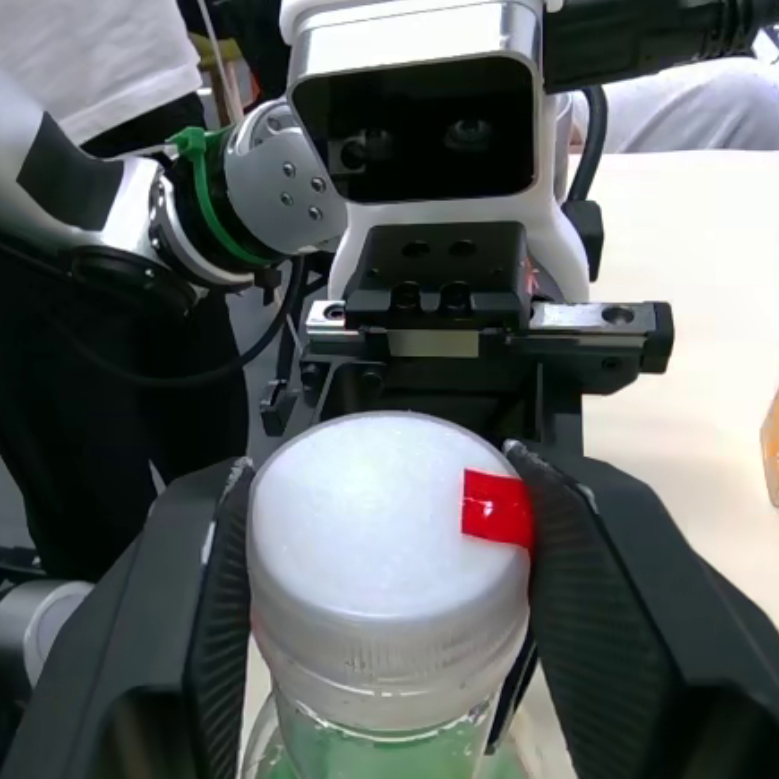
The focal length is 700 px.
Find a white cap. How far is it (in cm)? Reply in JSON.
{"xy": [389, 615], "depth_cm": 7.7}
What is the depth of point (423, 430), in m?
0.10
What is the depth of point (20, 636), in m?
0.43
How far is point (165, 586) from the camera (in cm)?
6.7
